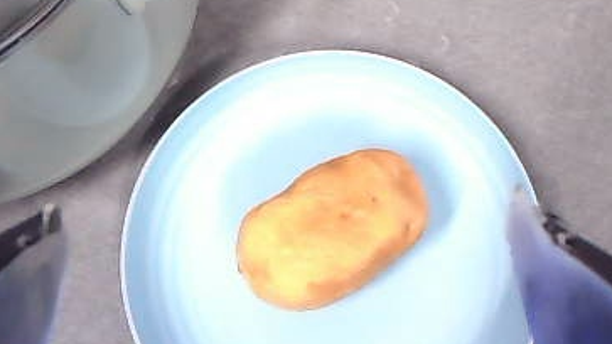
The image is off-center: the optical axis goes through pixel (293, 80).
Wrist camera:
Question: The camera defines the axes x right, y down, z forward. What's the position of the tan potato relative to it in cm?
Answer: (2.5, 6.0, 33.1)

